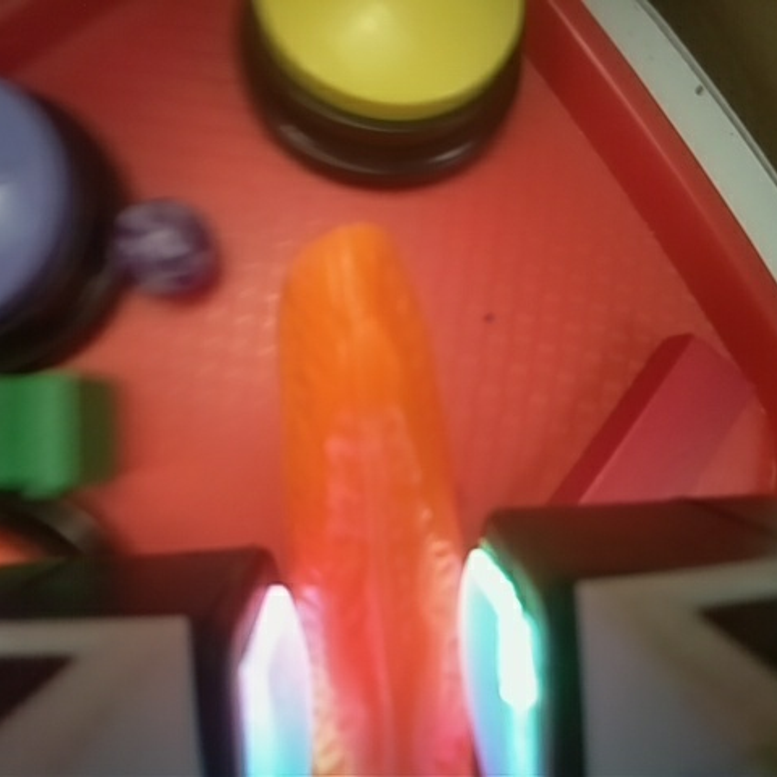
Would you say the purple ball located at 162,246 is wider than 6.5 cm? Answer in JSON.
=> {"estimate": false}
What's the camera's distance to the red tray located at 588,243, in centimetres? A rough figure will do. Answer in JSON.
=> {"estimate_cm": 18}
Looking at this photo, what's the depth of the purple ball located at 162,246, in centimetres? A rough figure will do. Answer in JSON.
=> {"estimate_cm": 14}
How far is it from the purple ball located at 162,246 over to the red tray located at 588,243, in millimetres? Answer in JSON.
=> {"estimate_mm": 133}
